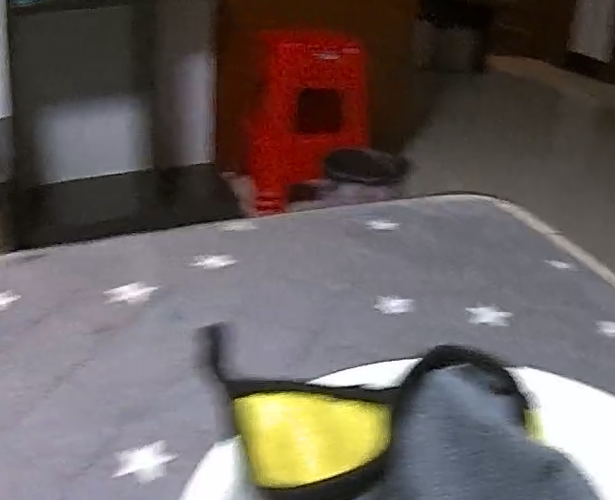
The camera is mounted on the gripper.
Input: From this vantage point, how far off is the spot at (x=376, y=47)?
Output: Somewhere near 245.3 centimeters.
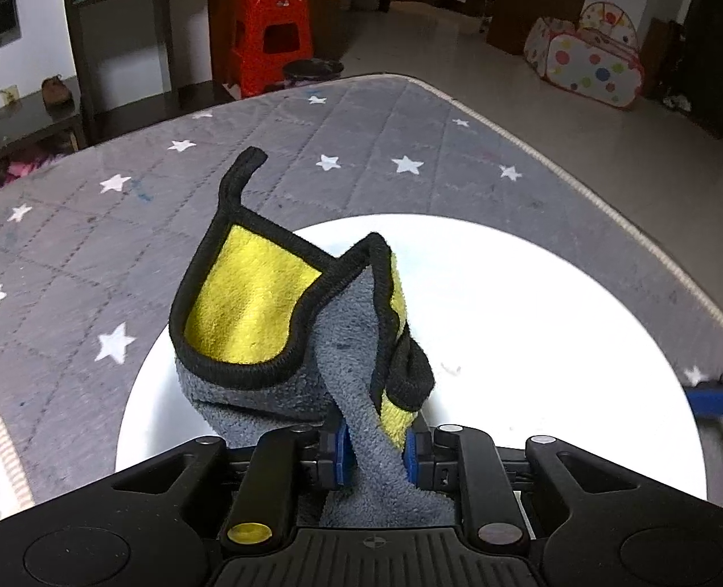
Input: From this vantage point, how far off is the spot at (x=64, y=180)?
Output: Somewhere near 28.7 centimeters.
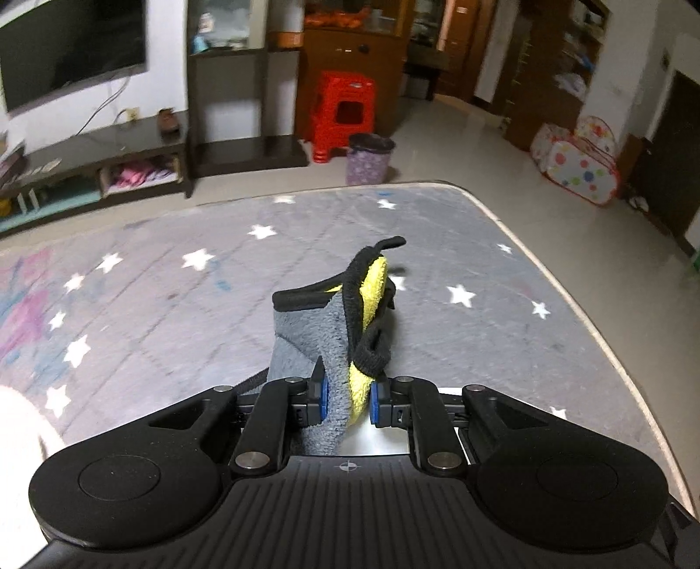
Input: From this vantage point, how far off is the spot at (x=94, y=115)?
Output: Somewhere near 133.7 centimeters.
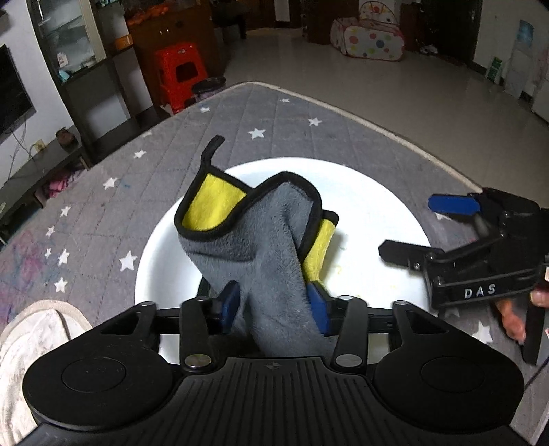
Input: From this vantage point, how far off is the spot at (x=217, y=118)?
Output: Somewhere near 39.4 centimeters.
